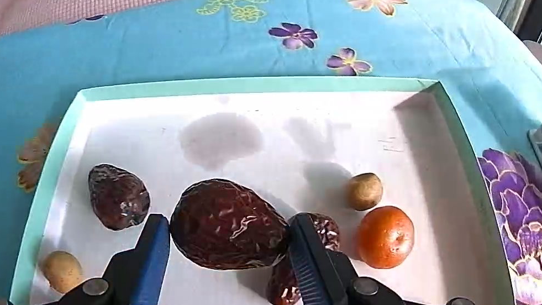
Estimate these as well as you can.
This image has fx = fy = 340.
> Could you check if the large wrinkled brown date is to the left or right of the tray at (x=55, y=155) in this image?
Right
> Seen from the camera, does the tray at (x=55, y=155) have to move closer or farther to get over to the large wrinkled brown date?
Closer
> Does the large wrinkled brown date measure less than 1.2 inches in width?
Nope
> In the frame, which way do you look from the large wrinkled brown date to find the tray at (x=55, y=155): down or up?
Up
